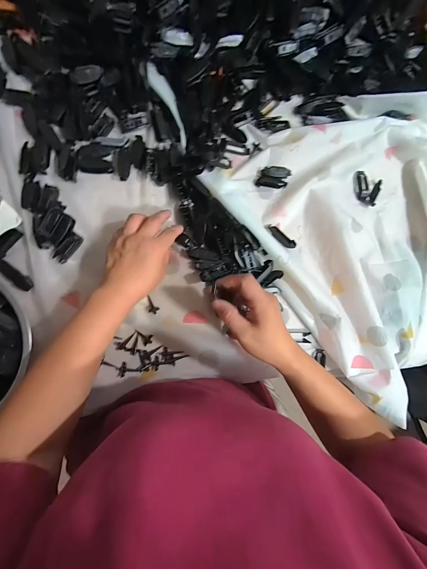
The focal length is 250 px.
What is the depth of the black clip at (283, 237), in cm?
42.3
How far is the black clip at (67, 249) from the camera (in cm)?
36.0
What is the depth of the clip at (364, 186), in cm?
46.8
